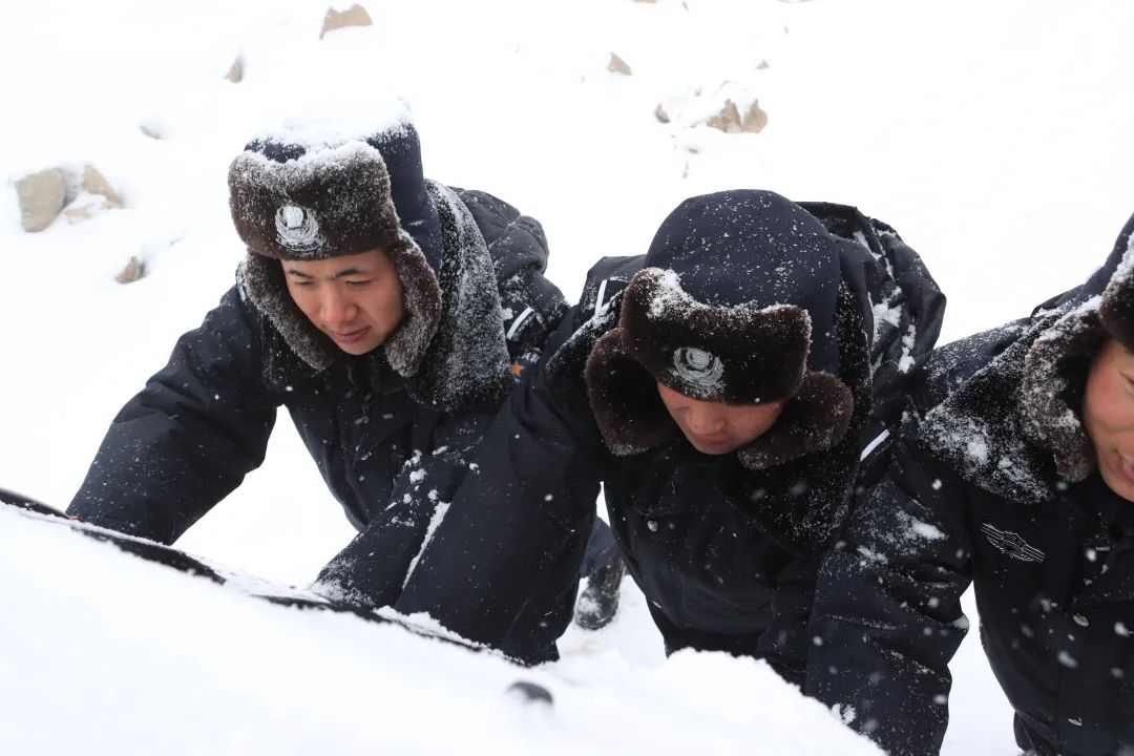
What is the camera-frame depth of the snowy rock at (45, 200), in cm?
459.0
